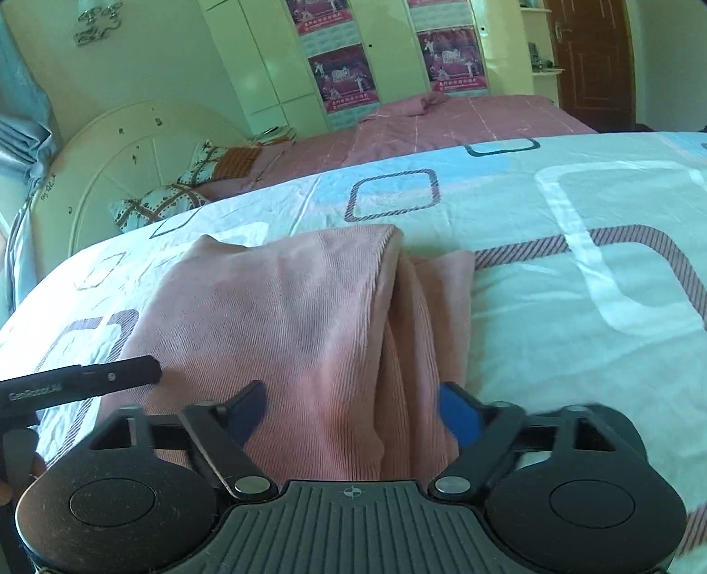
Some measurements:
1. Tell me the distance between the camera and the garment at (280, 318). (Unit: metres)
Roughly 0.201 m.
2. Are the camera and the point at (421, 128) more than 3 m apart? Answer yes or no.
No.
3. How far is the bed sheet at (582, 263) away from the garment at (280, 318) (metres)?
Roughly 0.225 m.
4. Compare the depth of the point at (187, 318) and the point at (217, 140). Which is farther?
The point at (217, 140).
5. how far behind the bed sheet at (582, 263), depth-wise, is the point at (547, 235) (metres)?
Roughly 0.034 m.
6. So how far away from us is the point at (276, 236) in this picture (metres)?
Roughly 0.392 m.
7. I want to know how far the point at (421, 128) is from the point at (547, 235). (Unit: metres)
Roughly 1.226 m.
